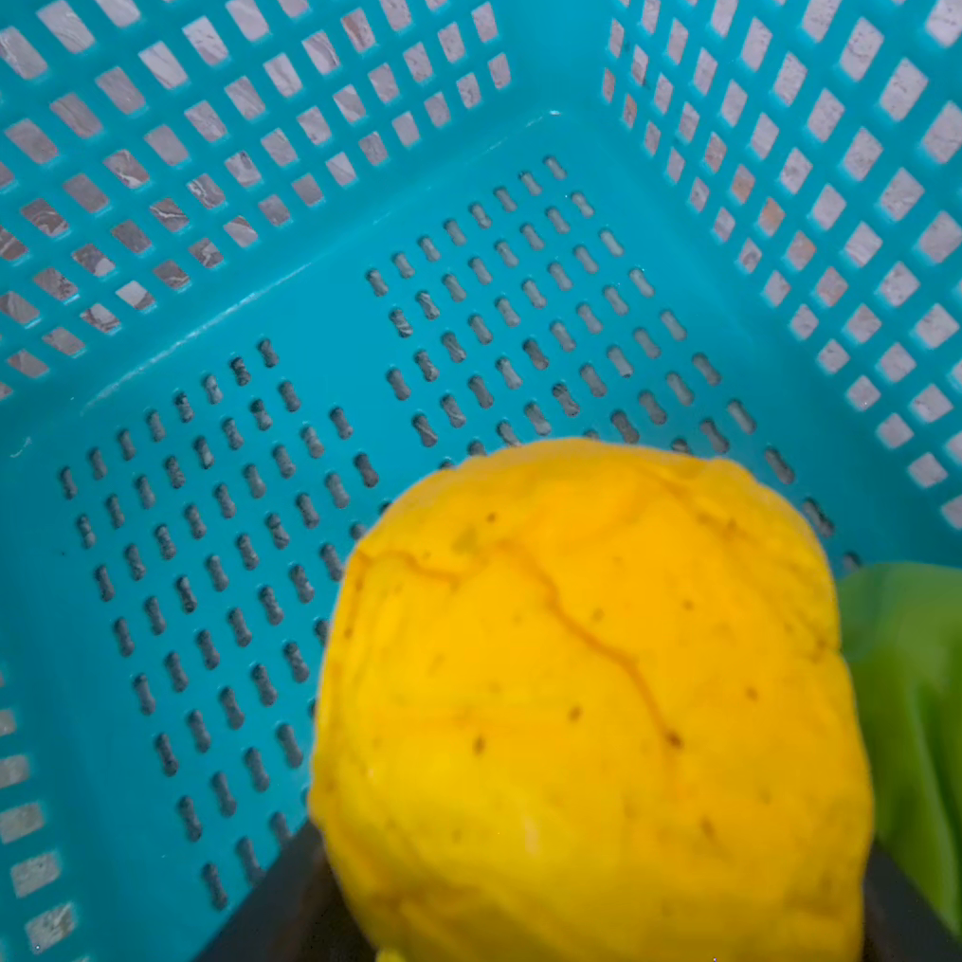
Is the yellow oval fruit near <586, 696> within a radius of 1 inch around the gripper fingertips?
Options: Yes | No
No
